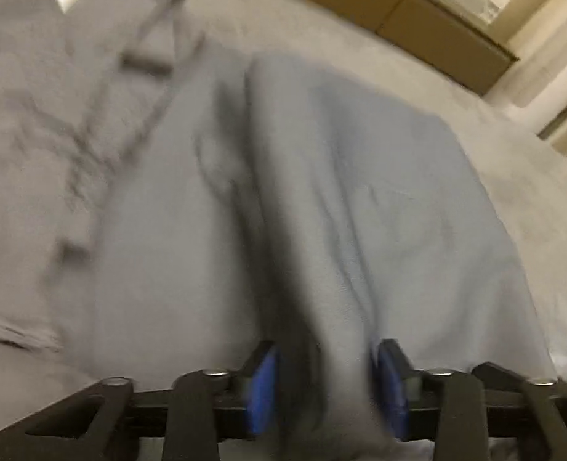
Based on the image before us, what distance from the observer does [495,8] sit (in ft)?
5.73

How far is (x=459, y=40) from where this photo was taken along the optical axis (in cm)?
156.6

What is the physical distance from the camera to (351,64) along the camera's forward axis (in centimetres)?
50.4

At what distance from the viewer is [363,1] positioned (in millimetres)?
1425

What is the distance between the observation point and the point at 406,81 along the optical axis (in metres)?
0.56

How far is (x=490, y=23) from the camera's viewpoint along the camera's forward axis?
5.904 feet

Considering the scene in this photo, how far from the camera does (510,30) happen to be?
1910 mm

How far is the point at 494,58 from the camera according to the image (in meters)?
1.64

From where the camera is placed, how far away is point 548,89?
1.70 meters
